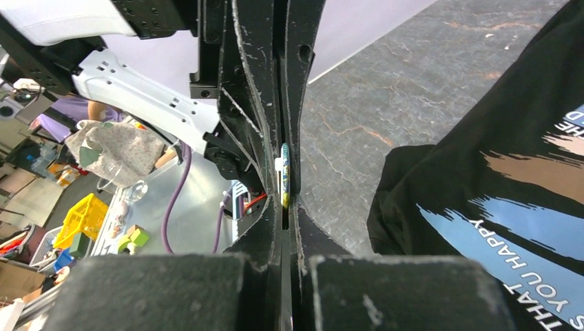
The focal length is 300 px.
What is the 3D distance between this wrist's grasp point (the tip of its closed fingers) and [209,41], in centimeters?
10.1

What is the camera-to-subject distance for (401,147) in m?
0.406

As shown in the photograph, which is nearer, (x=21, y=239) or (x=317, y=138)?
(x=317, y=138)

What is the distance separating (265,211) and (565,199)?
1.014 ft

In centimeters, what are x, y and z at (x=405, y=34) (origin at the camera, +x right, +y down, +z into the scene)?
(22.8, -26.0, 58.5)

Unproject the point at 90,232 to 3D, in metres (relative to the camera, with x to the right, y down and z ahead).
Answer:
(-1.640, 0.542, 2.420)

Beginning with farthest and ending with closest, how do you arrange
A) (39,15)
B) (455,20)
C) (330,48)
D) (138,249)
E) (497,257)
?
(330,48)
(138,249)
(455,20)
(39,15)
(497,257)

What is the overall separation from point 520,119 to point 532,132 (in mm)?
21

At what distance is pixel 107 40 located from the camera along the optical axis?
61.8 cm

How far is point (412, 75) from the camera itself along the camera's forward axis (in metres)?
0.505

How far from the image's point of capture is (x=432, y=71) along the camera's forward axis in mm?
485

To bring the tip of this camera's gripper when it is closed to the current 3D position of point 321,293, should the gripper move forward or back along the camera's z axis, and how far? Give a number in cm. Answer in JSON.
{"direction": "back", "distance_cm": 11.8}

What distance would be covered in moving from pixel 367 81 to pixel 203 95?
42.8cm

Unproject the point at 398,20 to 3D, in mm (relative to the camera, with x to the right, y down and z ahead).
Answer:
(230, -311, 631)

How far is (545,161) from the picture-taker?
0.297 m

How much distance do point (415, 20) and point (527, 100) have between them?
33.4cm

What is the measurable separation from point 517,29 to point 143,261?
1.903 ft

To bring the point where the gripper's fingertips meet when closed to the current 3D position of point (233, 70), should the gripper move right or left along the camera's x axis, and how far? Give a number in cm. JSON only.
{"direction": "left", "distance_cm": 3.3}

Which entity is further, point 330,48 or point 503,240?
point 330,48

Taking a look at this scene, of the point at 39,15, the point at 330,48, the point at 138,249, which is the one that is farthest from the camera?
the point at 330,48

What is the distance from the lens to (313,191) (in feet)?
1.550

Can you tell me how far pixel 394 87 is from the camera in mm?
512

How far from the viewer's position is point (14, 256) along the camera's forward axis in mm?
2619

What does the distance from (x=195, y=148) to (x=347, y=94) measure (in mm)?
302

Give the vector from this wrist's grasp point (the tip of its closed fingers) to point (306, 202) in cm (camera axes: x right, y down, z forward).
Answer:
(2.7, 3.9, 31.7)

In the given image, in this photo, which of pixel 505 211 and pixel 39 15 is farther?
pixel 39 15

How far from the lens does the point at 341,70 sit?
635 millimetres
